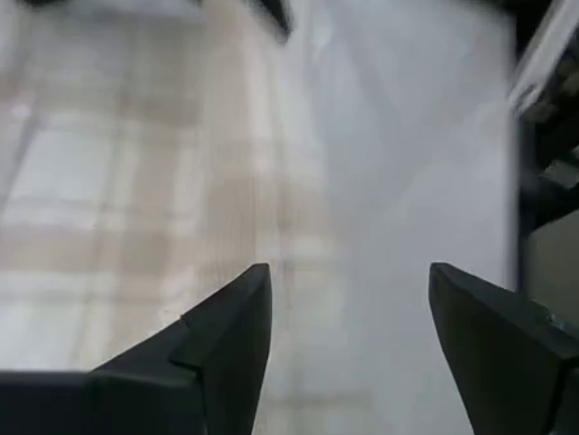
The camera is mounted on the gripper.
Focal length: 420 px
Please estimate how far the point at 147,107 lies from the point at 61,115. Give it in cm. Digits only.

4.0

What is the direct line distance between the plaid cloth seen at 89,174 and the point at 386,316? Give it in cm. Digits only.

15.5

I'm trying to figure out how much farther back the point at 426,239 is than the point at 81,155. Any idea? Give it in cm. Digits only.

3.6

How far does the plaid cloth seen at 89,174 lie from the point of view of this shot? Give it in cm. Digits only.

19.5

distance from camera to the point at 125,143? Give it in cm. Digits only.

20.9

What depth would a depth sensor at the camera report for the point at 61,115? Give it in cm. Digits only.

20.6

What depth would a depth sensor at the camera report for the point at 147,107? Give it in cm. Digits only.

22.3

